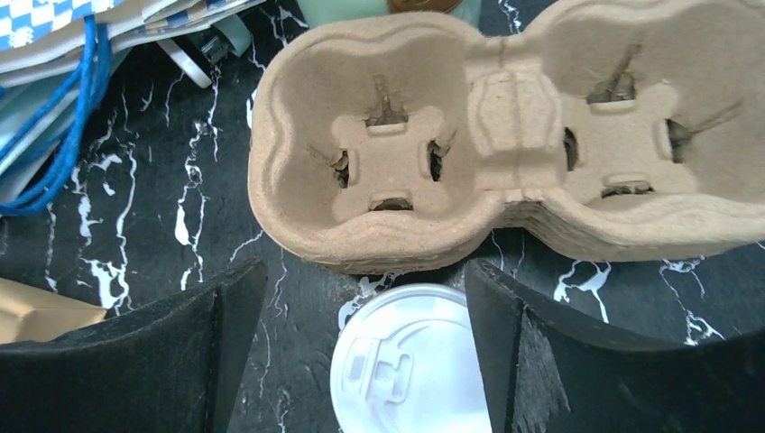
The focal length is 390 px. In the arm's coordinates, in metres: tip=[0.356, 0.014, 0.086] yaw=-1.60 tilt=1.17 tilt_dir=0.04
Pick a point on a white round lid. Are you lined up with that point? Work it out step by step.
White round lid: pixel (405, 373)
Where the gripper would land, going straight down: (362, 266)
Error right in the image ≈ 0.012 m
Error up in the image ≈ -0.042 m
Image right, in the arm's axes = (cos(yaw), sin(yaw)) = (cos(-1.60), sin(-1.60)) = (-0.029, -1.000)
Image up, in the arm's axes = (-sin(yaw), cos(yaw)) = (1.000, -0.029)
Move = error right · image right + error up · image up = 0.012 · (-0.029, -1.000) + (-0.042) · (1.000, -0.029) = (-0.042, -0.011) m
New position = tip + move = (0.356, 0.014) + (-0.042, -0.011) = (0.314, 0.003) m
Distance to move = √((-0.042)² + (-0.011)²) = 0.043 m
Lined up (within 0.02 m)? 0.043 ≥ 0.02, so no
